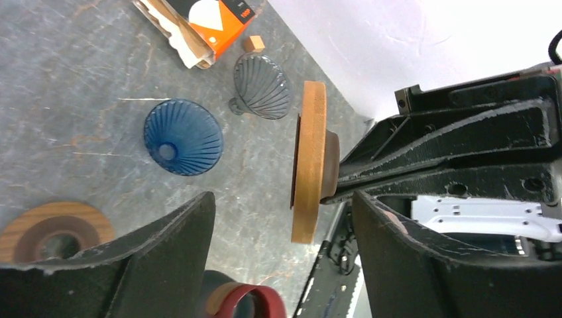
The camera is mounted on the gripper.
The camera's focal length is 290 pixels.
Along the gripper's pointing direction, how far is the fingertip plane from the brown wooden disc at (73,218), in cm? About 6.5 cm, forward only.
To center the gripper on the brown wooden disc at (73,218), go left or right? The brown wooden disc at (73,218)? left.
